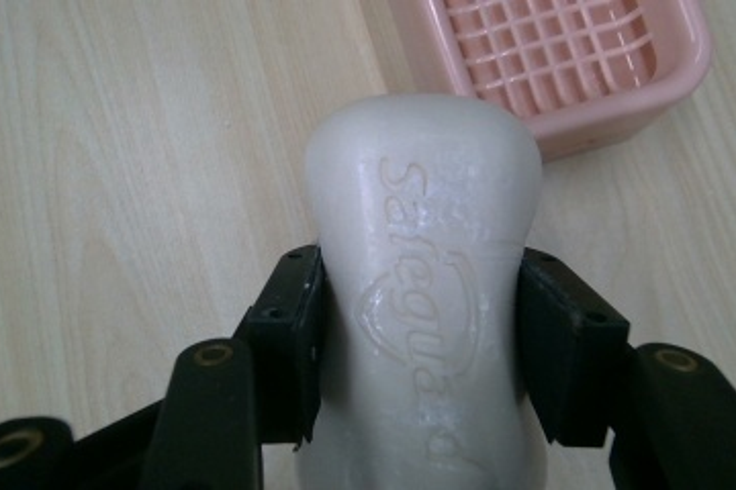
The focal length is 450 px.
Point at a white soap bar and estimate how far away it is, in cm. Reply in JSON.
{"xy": [424, 160], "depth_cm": 7.5}
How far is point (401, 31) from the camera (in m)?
0.17
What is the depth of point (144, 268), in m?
0.16
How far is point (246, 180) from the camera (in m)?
0.16
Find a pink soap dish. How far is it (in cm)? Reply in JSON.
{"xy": [518, 45], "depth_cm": 14.8}
